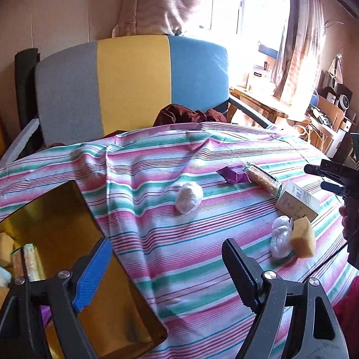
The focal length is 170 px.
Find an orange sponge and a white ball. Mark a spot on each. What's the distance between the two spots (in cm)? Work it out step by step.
Orange sponge: at (304, 240), depth ≈ 20.4 cm
White ball: at (189, 197), depth ≈ 28.1 cm
Gap across the image ≈ 20.3 cm
Depth gap = 28.1 - 20.4 = 7.7 cm
Straight-line distance = √(gap across the image² + depth gap²) = √(20.3² + 7.7²) = 21.7 cm
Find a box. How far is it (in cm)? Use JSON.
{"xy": [296, 204], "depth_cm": 27.4}
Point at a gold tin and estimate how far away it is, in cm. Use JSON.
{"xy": [62, 210], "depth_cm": 28.2}
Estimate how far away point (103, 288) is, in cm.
19.9
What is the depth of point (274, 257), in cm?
23.7
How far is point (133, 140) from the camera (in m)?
0.488
